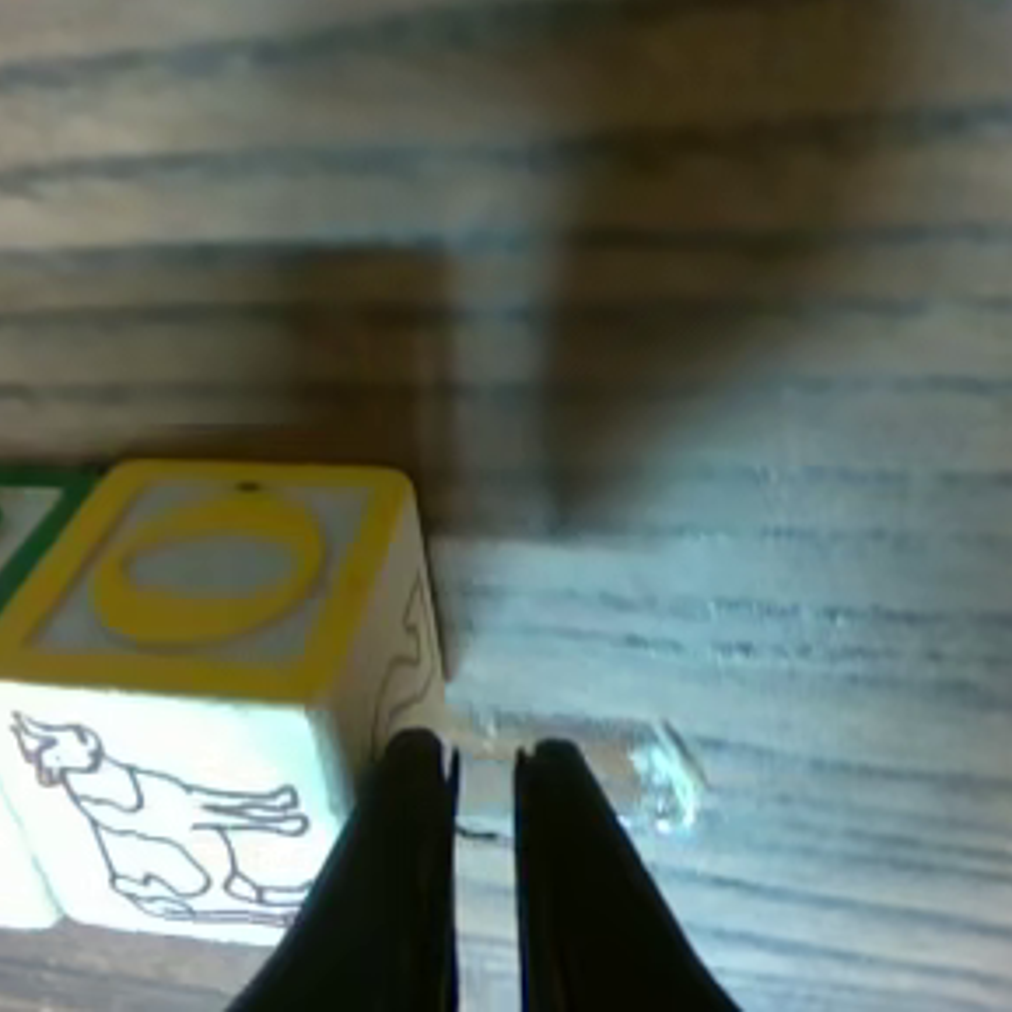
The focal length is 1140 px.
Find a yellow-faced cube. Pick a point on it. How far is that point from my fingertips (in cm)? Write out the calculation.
Where the fingertips would meet: at (516, 794), depth ~ 9.5 cm
Yellow-faced cube: at (204, 663), depth ~ 8.7 cm
Ahead = object depth - fingertip depth = 8.7 - 9.5 = -0.8 cm
Right of the fingertips ~ -2.4 cm
Down from the fingertips ~ -1.3 cm
Total distance = sqrt(ahead**2 + right**2 + down**2) = sqrt((-0.8)**2 + (-2.4)**2 + (-1.3)**2) = 2.8 cm
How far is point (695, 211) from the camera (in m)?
0.090
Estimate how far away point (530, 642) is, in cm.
11.6
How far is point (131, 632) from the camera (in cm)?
9.0
